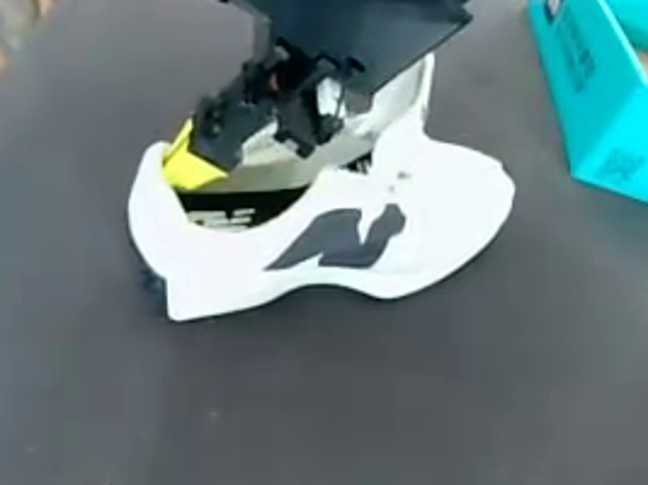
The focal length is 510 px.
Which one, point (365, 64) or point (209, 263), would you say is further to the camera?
point (209, 263)

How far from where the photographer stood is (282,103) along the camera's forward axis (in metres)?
0.218

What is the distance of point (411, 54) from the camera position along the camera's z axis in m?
0.207

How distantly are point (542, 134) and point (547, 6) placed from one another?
0.226 metres

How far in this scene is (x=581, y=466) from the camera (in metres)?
0.322

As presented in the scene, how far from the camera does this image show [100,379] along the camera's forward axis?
320 millimetres

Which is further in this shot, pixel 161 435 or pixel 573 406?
pixel 573 406

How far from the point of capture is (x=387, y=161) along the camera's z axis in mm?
306

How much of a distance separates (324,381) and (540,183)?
0.965 feet

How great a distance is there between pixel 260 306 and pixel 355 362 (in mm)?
79

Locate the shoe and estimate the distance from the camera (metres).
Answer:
(328, 221), 0.313 metres

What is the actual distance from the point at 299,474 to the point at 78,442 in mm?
151

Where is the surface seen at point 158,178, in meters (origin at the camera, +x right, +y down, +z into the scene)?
(-0.095, -0.039, 0.287)

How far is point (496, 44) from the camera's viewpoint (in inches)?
23.54

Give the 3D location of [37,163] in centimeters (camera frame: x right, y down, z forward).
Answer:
(-26.2, -8.1, 41.7)

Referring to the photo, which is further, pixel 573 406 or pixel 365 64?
pixel 573 406

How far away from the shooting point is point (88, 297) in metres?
0.352

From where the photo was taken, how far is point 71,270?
0.362 m
